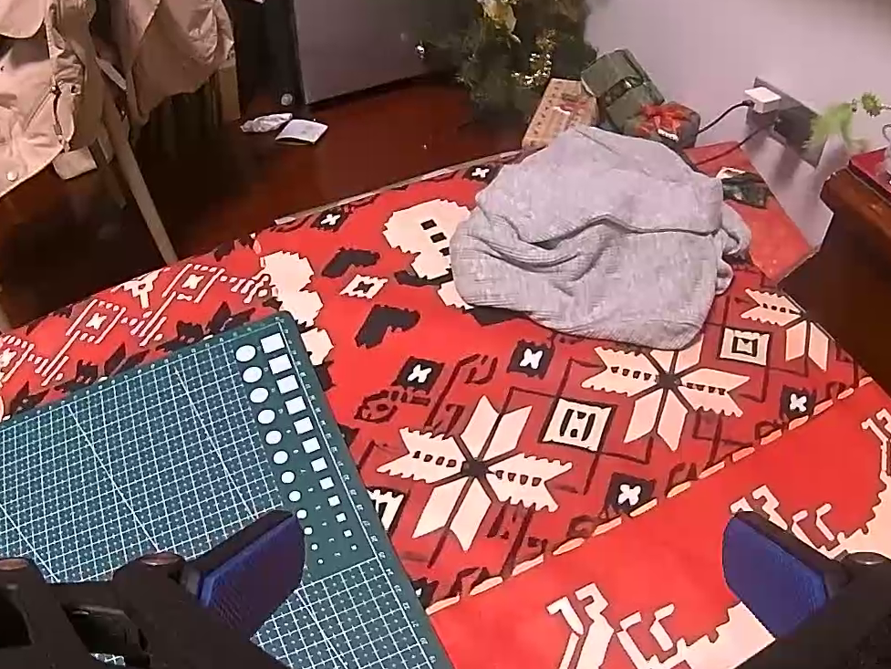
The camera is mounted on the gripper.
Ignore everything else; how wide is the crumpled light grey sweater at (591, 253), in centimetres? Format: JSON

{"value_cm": 18}

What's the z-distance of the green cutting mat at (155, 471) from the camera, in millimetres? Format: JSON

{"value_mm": 344}

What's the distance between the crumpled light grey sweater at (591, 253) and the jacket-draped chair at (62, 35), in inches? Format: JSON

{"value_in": 32}

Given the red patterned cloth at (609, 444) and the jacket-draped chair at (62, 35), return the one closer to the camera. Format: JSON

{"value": "red patterned cloth"}

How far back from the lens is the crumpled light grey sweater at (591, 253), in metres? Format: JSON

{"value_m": 0.42}

